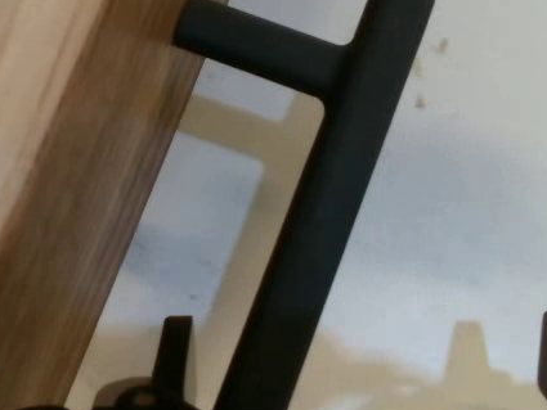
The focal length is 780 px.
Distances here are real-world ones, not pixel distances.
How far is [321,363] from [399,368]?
0.02 meters

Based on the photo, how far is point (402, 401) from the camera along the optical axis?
9.40 inches

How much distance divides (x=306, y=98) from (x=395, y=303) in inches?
2.86

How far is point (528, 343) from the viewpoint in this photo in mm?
243

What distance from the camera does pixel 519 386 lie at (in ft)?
0.79

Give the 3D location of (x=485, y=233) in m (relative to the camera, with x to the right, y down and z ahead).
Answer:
(0.066, 0.009, 0.250)

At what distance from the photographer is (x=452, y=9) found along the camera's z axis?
0.873 feet

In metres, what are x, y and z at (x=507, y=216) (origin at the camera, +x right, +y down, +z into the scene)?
(0.073, 0.004, 0.251)

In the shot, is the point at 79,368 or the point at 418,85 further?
the point at 418,85

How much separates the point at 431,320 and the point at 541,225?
0.05 m

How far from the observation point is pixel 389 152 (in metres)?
0.26

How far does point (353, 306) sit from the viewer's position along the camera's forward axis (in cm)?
24.5

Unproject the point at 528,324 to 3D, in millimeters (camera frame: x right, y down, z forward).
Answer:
(77, 36, 244)

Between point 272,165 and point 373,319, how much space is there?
5.9 centimetres

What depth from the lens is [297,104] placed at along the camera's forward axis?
0.848 feet

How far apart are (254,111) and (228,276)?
0.184ft

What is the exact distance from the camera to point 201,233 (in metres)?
0.25

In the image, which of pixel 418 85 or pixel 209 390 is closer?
pixel 209 390

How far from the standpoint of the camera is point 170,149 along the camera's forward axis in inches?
10.04

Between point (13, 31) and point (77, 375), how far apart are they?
14.8 cm
